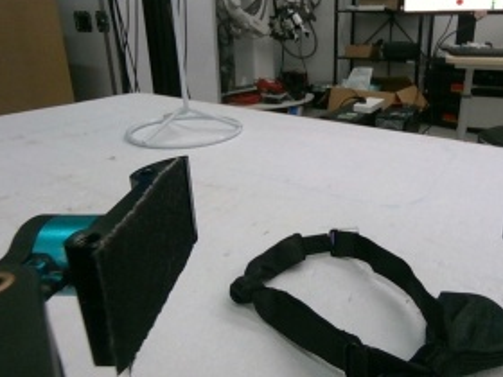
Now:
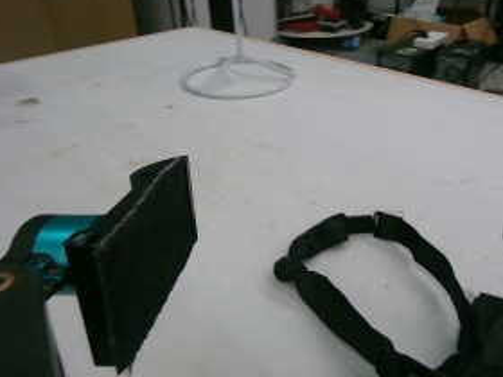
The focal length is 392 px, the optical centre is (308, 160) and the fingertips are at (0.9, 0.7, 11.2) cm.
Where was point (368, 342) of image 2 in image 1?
[335, 345]
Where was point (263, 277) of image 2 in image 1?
[218, 303]
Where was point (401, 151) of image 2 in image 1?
[350, 182]
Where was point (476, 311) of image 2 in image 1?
[441, 304]
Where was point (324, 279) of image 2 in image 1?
[283, 293]
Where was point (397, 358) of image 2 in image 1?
[366, 351]
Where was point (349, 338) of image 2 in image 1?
[314, 347]
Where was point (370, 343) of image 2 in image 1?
[337, 345]
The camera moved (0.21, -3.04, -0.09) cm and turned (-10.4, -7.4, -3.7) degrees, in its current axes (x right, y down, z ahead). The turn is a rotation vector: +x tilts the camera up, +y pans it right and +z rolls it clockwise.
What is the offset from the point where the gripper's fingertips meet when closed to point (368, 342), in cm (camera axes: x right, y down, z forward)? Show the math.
Match in image 1: (335, 345)
Lens distortion: small
With the camera's turn undone = (335, 345) rotated by (10.4, 7.4, 3.7) degrees = (374, 269)
Disparity in y = 269 - 342 = -73 px
Pixels from centre = 269 - 160 = 109 px
Depth = (focal length * move down - pixels from centre * move ahead) / disparity = (392 * (-3.04) - 109 * (-0.09)) / (-73) = (-1191.68 - (-9.81)) / (-73) = -1181.87 / (-73) = 16.2 cm
Right of the camera = (x - centre x) * depth / focal length = (368 - 308) * 16.2 / 392 = 2.5 cm
Down from the camera = (y - centre y) * depth / focal length = (342 - 160) * 16.2 / 392 = 7.5 cm
Offset = (right, down, depth) - fingertips = (2.5, 7.5, 16.2) - (0.9, 0.7, 11.2) = (1.6, 6.8, 5.0) cm
Is that point where the fingertips would close? no
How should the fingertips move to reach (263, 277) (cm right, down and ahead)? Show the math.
Match in image 1: (218, 303)
Lens distortion: small
With the camera's turn undone = (218, 303) rotated by (10.4, 7.4, 3.7) degrees = (267, 220)
Disparity in y = 220 - 277 = -57 px
Pixels from centre = 220 - 160 = 60 px
Depth = (focal length * move down - pixels from centre * move ahead) / disparity = (392 * (-3.04) - 60 * (-0.09)) / (-57) = (-1191.68 - (-5.4)) / (-57) = -1186.28 / (-57) = 20.8 cm
Right of the camera = (x - centre x) * depth / focal length = (263 - 308) * 20.8 / 392 = -2.4 cm
Down from the camera = (y - centre y) * depth / focal length = (277 - 160) * 20.8 / 392 = 6.2 cm
Offset = (right, down, depth) - fingertips = (-2.4, 6.2, 20.8) - (0.9, 0.7, 11.2) = (-3.3, 5.5, 9.6) cm
Is that point where the fingertips would close? no
